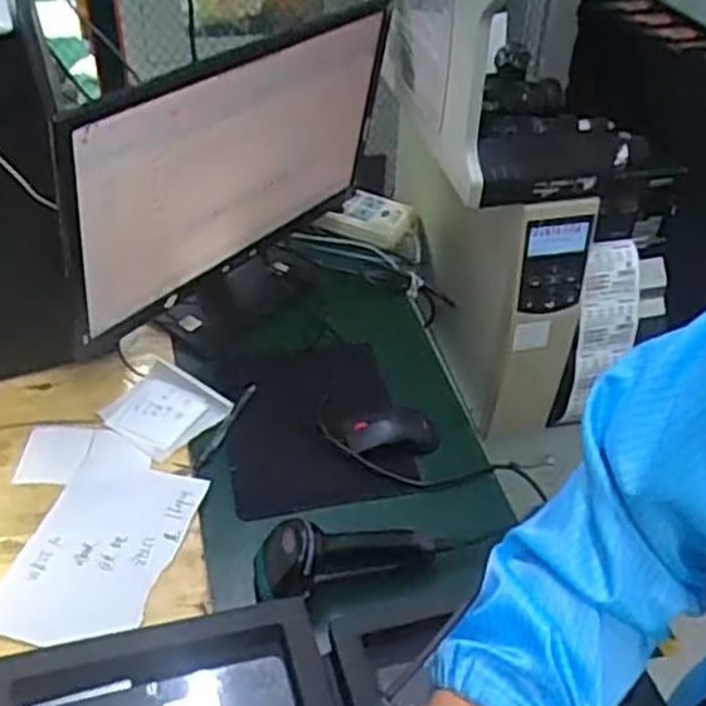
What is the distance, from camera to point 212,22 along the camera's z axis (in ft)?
5.413

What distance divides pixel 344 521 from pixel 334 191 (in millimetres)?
563

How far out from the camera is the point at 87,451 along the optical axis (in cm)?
88.6

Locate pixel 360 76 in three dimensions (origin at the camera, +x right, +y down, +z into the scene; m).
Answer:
(0.010, -0.368, 1.063)

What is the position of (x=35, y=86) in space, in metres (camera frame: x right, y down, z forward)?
(-0.299, -0.252, 0.763)

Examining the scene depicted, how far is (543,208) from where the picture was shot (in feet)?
2.915

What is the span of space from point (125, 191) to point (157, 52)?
0.801m

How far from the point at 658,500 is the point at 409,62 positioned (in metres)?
0.810

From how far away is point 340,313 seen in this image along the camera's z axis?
1.099 m

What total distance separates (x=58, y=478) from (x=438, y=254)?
2.182ft

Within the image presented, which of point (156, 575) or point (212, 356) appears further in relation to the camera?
point (212, 356)

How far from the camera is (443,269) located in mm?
1220

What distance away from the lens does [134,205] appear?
2.790ft

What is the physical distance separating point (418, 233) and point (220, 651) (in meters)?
0.818

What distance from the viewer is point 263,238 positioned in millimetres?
1119

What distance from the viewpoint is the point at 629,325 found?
1.035 meters

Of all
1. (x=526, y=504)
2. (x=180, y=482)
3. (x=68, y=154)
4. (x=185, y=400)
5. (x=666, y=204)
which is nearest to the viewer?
(x=68, y=154)

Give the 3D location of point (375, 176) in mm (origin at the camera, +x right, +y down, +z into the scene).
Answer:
(52, -403, 1834)

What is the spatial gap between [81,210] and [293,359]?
0.321 metres

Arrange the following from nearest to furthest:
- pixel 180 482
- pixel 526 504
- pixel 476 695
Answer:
pixel 476 695, pixel 180 482, pixel 526 504

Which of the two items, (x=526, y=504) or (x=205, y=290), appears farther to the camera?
(x=526, y=504)

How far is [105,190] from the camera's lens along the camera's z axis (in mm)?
798

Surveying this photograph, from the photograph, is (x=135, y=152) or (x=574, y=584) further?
(x=135, y=152)
